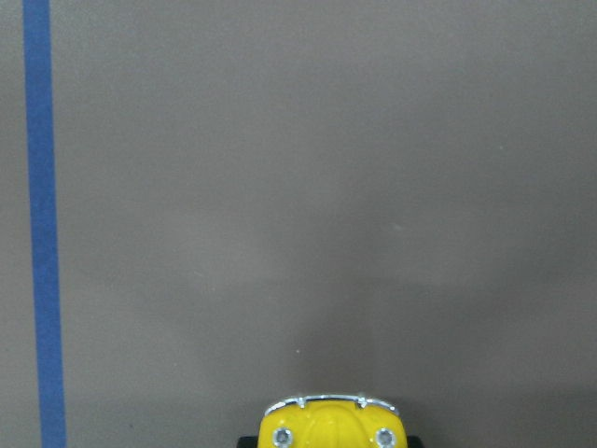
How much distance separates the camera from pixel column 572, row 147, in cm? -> about 16.8 cm
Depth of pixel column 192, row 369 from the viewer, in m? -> about 0.176 m
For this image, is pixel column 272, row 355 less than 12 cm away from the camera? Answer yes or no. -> no
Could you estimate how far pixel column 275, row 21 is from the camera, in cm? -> about 16.6 cm
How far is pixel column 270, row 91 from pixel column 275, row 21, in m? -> about 0.027 m
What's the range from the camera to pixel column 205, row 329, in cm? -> about 17.4 cm
